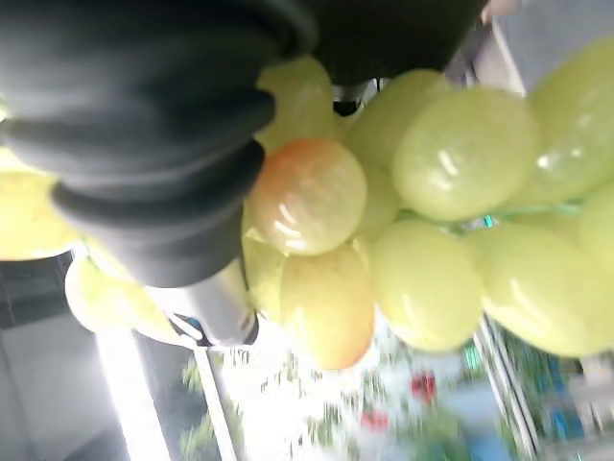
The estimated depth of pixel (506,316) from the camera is 3 inches.
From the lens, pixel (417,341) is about 3 inches away.
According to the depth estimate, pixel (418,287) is 3 inches from the camera.
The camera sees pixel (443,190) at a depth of 3 inches.
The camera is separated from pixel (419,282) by 3 inches.
